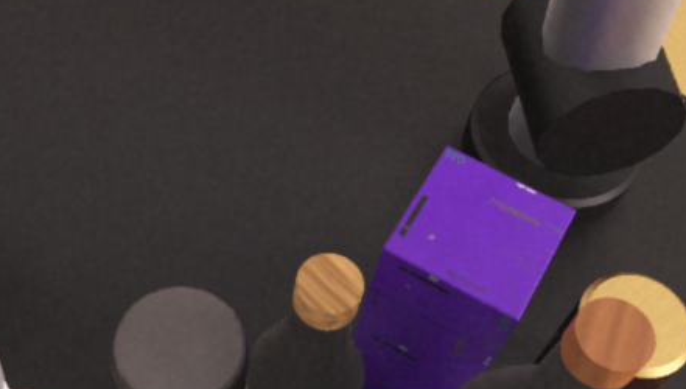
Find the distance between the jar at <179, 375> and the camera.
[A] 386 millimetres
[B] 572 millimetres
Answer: B
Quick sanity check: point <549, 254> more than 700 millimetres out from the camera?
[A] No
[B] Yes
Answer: A
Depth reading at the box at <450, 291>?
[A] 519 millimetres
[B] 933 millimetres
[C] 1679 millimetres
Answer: A
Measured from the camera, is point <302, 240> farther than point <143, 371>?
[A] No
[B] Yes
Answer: B
